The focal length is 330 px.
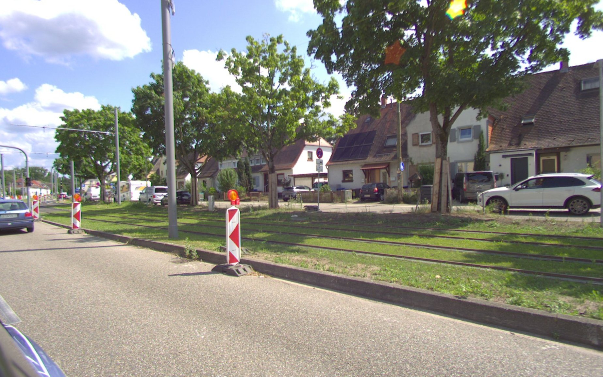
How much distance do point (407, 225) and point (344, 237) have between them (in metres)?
3.47

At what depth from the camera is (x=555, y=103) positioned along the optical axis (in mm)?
23970

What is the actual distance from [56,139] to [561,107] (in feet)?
178

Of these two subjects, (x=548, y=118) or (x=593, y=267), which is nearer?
(x=593, y=267)

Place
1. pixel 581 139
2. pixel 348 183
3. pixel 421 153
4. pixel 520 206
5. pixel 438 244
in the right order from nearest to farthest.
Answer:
pixel 438 244, pixel 520 206, pixel 581 139, pixel 421 153, pixel 348 183

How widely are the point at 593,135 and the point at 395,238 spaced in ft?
65.4

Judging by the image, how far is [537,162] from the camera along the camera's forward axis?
2241cm

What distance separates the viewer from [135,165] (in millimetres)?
40973

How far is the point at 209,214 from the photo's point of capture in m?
20.9

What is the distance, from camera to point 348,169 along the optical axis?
3259 centimetres

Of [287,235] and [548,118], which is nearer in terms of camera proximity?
[287,235]

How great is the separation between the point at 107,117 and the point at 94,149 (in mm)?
8574

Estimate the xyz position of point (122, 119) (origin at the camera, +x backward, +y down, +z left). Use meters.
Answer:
(-42.32, -8.76, 23.53)

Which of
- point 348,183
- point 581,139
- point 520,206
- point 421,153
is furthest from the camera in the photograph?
point 348,183

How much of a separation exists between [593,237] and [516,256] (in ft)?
12.5

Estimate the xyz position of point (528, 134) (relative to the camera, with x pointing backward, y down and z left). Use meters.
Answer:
(-23.66, -3.72, -16.17)

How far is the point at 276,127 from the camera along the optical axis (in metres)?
21.5

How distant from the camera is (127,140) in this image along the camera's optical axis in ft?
135

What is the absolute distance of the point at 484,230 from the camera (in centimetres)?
1039

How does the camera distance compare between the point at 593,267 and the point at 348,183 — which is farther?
the point at 348,183

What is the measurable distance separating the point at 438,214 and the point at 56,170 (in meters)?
76.2

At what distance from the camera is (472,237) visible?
9340mm

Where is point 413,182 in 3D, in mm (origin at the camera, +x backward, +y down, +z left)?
(-28491, -451, -9646)
